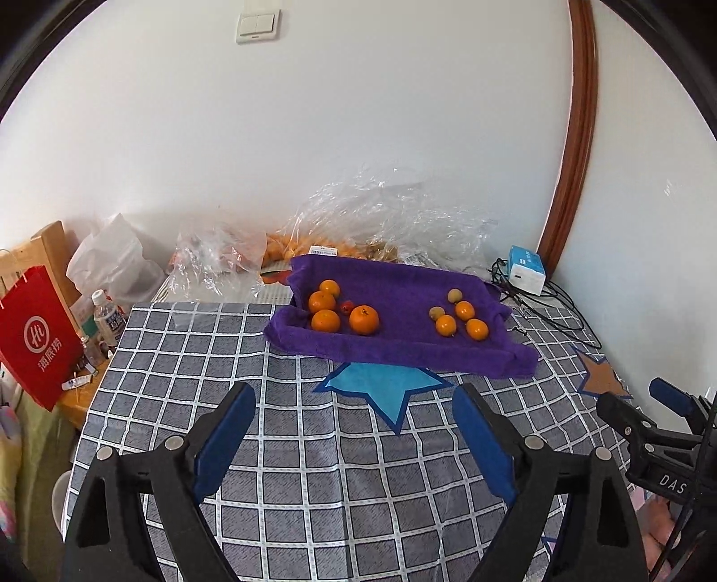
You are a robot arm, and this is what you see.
I'd like to know how much farther point (268, 196) is than point (140, 438) from where the camera is.
[A] 53.6 centimeters
[B] 32.8 centimeters
Answer: B
What's the as-the-crow-flies distance from point (203, 405) to the small red fruit at pixel (346, 307)?
[A] 15.6 centimeters
[B] 6.5 centimeters
[C] 24.1 centimeters
[D] 10.1 centimeters
Answer: C
17 centimeters: is the small red fruit at pixel (346, 307) farther than that from the camera?
[A] No
[B] Yes
Answer: B
Please tell me whether point (504, 430) or point (203, 405) is farther from the camera.
[A] point (504, 430)
[B] point (203, 405)
Answer: B
Is point (451, 248) nearer the camera than point (555, 425) is?
[A] Yes
[B] No
Answer: B
how far away is point (424, 349) from the camera in this shot
[A] 33.9 centimeters
[B] 11.2 centimeters
[C] 58.8 centimeters
[D] 19.5 centimeters
Answer: A
